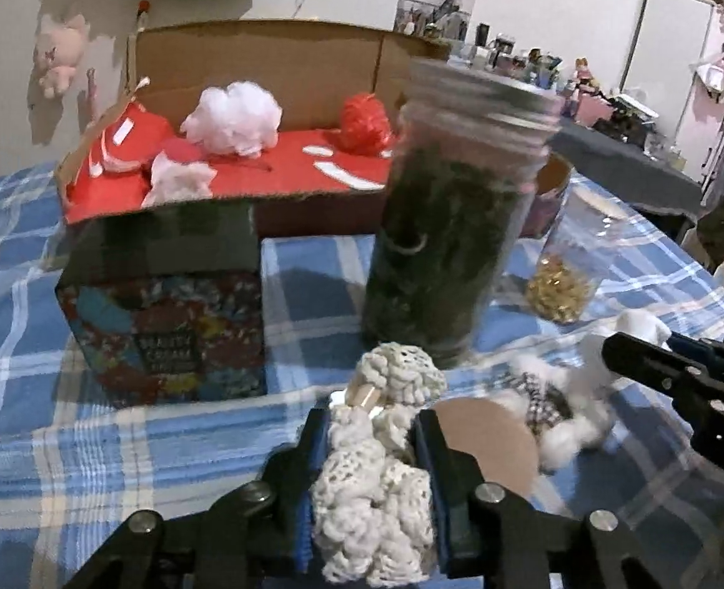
Checking: how far is the spot at pixel (520, 310) from my camera right now?
0.219 meters

Checking: how far is the spot at pixel (313, 97) from my camera right now?
0.409 meters

Checking: how far is the spot at pixel (131, 419) from my camera right now?
0.117 meters

Checking: how far is the spot at pixel (70, 312) from my camera right now?
0.096 meters

Checking: how far is the spot at pixel (408, 0) from my camera right now?
3.069 meters

Checking: how far is the spot at pixel (475, 181) from my camera right now?
0.118 meters

